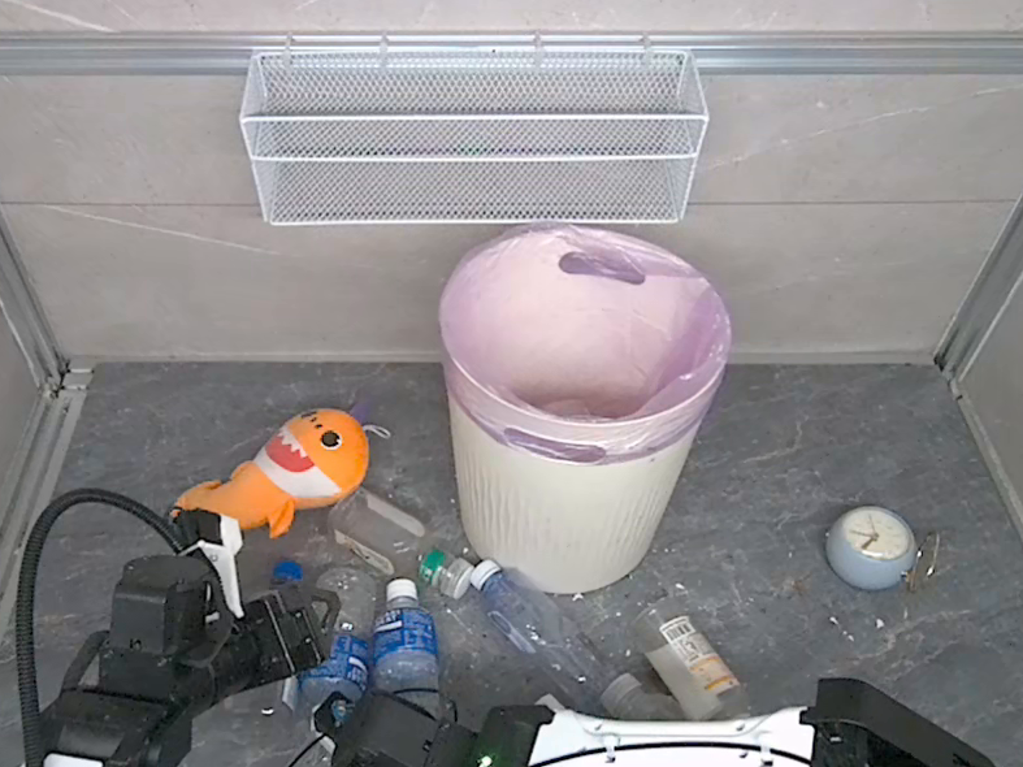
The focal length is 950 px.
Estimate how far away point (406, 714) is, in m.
0.656
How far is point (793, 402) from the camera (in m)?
1.190
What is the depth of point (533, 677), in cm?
95.2
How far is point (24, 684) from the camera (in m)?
0.568
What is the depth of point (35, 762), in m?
0.540
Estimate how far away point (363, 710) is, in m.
0.670
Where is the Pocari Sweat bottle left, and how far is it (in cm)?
(345, 671), 89.2 cm
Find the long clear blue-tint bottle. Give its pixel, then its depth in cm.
(523, 610), 94.5 cm
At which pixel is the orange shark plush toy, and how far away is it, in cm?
(313, 458), 101.7 cm
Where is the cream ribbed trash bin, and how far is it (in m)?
(532, 519), 0.904 m
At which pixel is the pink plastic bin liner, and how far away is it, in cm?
(589, 345), 101.7 cm
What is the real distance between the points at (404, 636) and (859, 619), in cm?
48.3
